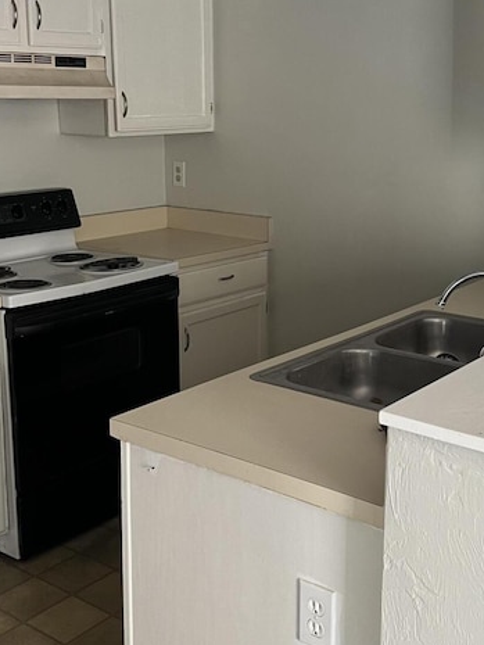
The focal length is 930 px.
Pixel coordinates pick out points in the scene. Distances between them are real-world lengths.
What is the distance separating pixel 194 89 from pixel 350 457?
102 inches

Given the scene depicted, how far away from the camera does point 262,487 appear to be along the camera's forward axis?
5.23ft

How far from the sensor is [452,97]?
3286 millimetres

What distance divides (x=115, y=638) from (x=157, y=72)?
7.05ft

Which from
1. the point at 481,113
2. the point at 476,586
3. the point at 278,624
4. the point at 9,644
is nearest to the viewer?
the point at 476,586

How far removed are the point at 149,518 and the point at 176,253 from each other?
6.56ft

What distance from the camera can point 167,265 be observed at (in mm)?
3418

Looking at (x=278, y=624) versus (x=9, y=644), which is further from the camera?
(x=9, y=644)

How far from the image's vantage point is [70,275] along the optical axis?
3.28 metres

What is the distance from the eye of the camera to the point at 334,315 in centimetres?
377

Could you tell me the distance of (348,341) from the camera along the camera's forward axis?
2.36m

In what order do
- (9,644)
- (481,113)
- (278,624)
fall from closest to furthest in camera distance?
(278,624)
(9,644)
(481,113)

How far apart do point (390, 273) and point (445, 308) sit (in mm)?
849

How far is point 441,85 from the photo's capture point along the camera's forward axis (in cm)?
330

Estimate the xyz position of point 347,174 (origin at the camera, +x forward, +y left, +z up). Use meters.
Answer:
(3.62, -0.41, 0.58)

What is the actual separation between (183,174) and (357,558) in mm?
2935

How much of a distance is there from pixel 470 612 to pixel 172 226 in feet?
10.6

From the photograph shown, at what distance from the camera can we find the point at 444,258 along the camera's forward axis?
343 cm

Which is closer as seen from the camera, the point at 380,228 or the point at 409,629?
the point at 409,629

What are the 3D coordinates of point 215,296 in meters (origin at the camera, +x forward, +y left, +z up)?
(3.74, 0.10, 0.11)

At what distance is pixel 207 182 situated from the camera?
4.13 metres

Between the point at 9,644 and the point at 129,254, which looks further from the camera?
the point at 129,254

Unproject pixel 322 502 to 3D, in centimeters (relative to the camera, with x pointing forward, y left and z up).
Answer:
(151, -13, -29)
